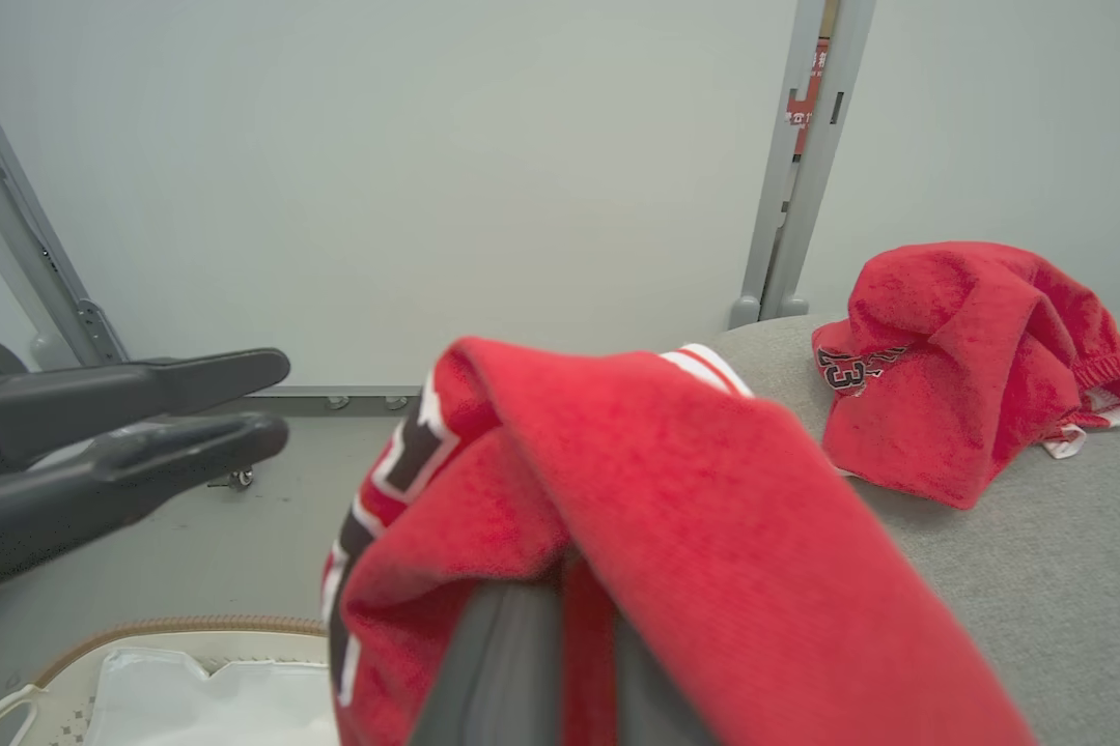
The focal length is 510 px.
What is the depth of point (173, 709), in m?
0.43
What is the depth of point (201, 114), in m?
0.58
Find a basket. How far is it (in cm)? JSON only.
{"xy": [221, 640], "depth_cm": 42.5}
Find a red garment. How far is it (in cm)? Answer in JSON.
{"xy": [977, 361], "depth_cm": 23.2}
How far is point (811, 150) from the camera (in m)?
0.61
